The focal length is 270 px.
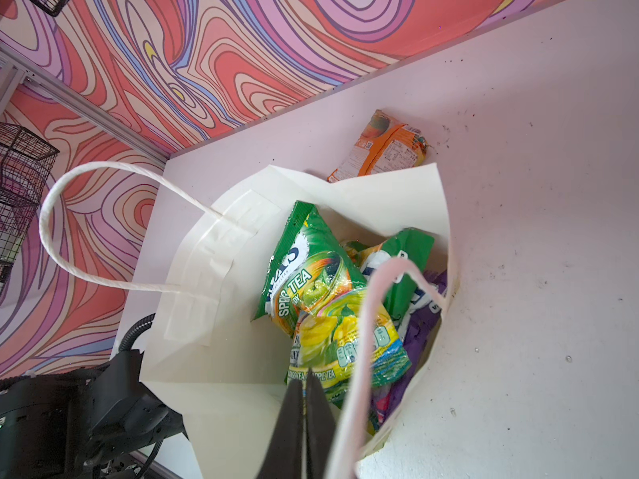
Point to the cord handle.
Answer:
(368, 332)

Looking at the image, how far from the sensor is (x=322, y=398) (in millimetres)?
80

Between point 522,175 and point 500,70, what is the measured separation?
0.562 feet

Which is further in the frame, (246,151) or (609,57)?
(246,151)

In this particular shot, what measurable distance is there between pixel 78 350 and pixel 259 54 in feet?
2.69

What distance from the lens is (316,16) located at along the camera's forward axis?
484 mm

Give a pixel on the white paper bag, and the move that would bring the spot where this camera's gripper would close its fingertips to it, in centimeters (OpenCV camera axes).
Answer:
(198, 270), offset (-10.6, -2.3, 14.9)

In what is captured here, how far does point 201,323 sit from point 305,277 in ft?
0.36

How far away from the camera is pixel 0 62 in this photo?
1.827ft

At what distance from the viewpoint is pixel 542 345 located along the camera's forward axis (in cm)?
30.2

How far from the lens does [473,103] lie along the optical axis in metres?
0.42

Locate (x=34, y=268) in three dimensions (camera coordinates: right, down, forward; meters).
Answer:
(-0.690, 0.065, 0.600)

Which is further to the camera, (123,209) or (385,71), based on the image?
(123,209)

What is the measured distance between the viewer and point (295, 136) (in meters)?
0.59

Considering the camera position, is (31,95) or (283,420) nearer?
(283,420)

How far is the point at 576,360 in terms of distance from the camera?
28.7 cm

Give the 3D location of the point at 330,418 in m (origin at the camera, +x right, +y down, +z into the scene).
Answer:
(0.003, 0.045, 0.073)

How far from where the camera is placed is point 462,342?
0.33m

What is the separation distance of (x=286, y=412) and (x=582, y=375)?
34.5 centimetres
